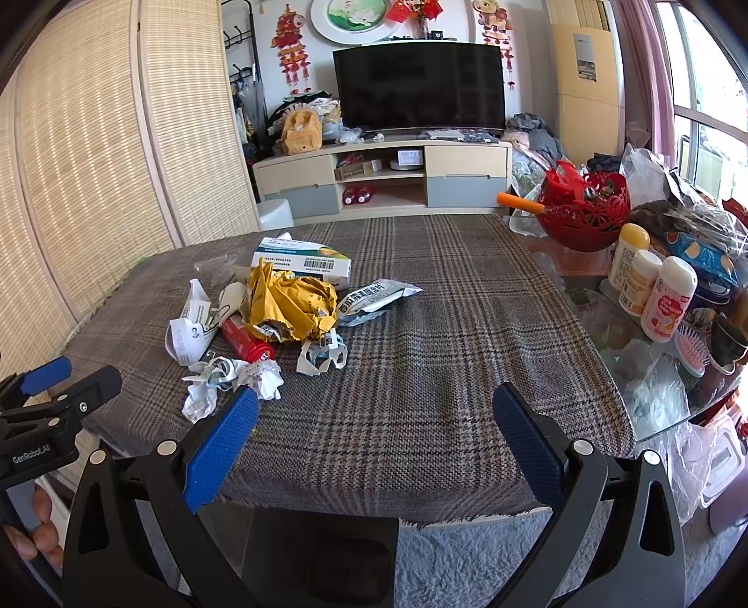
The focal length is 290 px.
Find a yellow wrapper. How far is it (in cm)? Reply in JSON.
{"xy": [297, 307], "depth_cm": 26.9}
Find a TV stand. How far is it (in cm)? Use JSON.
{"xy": [461, 178], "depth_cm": 139.8}
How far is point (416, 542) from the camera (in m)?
0.40
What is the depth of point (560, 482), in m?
0.06
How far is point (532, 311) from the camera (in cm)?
31.2
